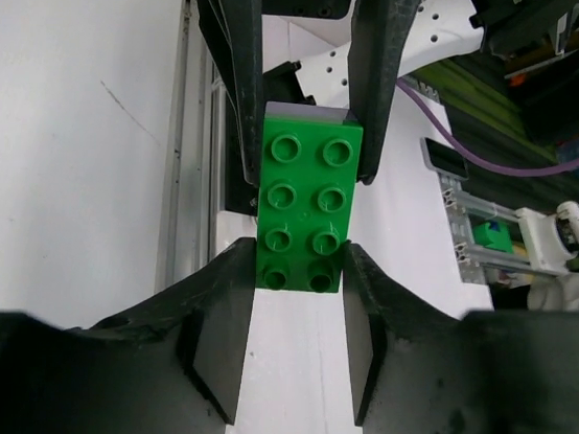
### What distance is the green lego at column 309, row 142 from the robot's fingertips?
around 4.2 cm

